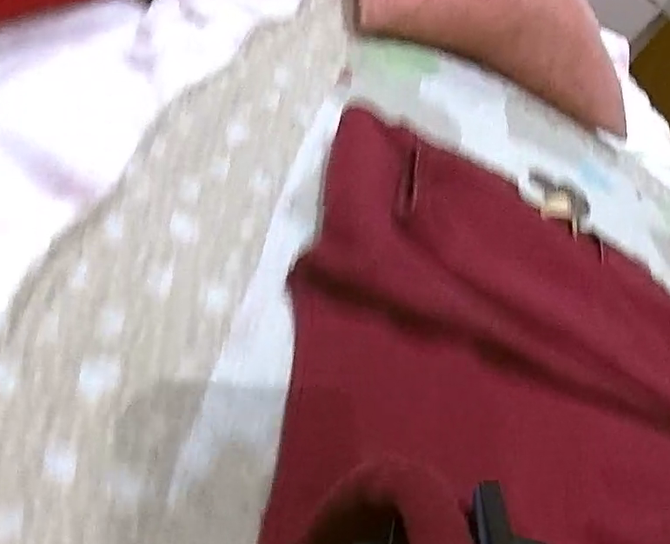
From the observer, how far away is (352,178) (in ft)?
1.006

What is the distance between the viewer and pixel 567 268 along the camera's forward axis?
34.6 centimetres

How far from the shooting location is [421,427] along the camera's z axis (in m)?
0.232

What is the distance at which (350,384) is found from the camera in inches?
9.21

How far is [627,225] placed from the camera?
51.2cm

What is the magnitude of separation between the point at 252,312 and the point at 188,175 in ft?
0.312

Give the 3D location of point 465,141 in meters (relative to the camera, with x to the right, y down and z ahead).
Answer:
(0.114, -0.122, 0.473)

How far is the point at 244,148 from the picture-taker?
12.97 inches

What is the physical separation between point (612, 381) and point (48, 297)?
1.029 ft

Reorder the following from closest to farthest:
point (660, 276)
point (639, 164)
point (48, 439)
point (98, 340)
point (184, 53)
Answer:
1. point (48, 439)
2. point (98, 340)
3. point (184, 53)
4. point (660, 276)
5. point (639, 164)

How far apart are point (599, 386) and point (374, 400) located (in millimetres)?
152

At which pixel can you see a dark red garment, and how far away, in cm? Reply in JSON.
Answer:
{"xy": [523, 360], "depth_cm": 27.9}

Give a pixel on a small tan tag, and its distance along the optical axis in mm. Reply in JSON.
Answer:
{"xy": [562, 203], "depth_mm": 426}

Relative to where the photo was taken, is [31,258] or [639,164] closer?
[31,258]

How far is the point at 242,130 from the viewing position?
33.9 cm

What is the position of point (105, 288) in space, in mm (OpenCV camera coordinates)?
(-102, 4, 222)

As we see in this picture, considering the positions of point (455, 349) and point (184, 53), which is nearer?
point (455, 349)

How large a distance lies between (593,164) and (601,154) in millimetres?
63

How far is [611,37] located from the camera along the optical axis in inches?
44.58
